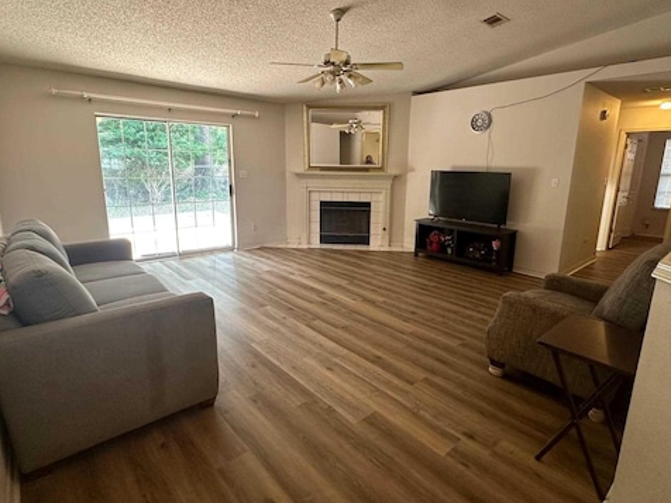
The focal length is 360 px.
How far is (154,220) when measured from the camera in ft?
17.1

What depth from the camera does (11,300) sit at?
1.60 metres

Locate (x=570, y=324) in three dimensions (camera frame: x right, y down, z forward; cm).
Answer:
(116, 36, 173)

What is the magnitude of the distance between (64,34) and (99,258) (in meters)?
1.98

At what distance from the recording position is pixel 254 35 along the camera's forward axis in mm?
3269

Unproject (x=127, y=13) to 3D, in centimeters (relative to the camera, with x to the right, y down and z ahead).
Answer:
(-161, -186, 277)

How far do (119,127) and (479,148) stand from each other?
192 inches

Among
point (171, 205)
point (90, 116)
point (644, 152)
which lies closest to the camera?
point (90, 116)

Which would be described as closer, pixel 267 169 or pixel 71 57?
pixel 71 57

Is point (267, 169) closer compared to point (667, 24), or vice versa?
point (667, 24)

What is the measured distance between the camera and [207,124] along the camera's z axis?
17.5 ft

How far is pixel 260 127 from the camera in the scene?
5.80 m

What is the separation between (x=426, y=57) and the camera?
4.06 m

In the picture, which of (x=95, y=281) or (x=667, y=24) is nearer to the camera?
(x=95, y=281)

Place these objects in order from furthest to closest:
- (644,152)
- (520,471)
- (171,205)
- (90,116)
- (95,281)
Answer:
(644,152) > (171,205) > (90,116) > (95,281) > (520,471)

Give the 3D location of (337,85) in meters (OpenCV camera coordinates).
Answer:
(0.03, -1.53, 3.23)

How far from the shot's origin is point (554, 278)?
2.56 m

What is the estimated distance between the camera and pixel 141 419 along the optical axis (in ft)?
5.99

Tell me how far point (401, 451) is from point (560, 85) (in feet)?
14.6

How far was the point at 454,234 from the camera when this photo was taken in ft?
16.6

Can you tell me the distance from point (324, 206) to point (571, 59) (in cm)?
393

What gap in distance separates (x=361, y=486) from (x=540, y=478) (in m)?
0.81

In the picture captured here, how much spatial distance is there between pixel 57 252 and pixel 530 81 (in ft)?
16.9
